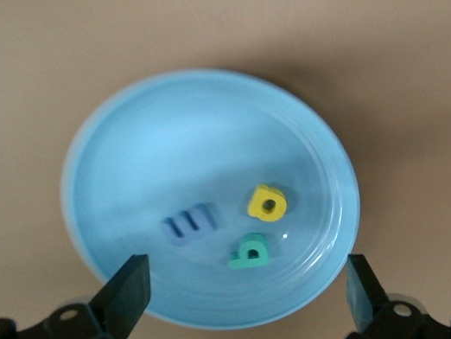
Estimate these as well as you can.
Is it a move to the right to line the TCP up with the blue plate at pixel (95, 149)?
no
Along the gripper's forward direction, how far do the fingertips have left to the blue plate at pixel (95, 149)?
0.058 m
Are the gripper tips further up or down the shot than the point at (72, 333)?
up
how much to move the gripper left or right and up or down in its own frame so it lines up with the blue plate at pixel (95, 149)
left: 0.105 m / up: 0.048 m
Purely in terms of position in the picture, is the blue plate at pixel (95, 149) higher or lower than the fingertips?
higher
